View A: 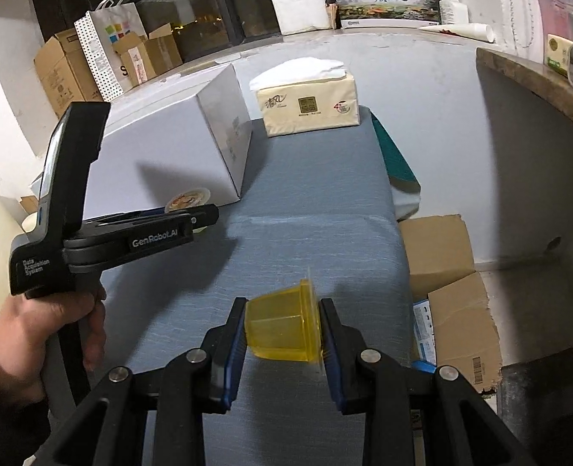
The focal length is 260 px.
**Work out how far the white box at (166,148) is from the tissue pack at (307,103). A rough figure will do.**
Approx. 8 in.

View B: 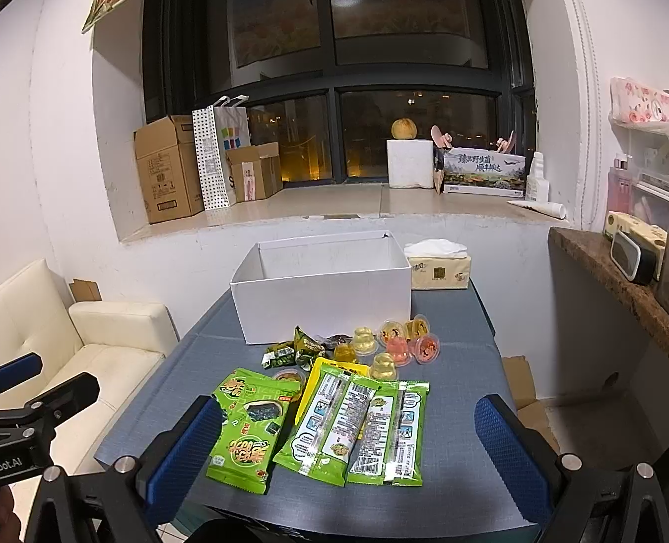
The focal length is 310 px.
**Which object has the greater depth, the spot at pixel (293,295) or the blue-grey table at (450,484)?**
The spot at pixel (293,295).

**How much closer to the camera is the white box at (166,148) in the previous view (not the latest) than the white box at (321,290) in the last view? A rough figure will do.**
10 in.

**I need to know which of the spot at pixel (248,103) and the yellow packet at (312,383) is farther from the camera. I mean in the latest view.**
The spot at pixel (248,103).

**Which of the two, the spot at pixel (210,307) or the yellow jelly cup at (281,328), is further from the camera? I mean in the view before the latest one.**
The spot at pixel (210,307).

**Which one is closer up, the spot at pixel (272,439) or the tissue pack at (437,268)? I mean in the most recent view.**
The spot at pixel (272,439).

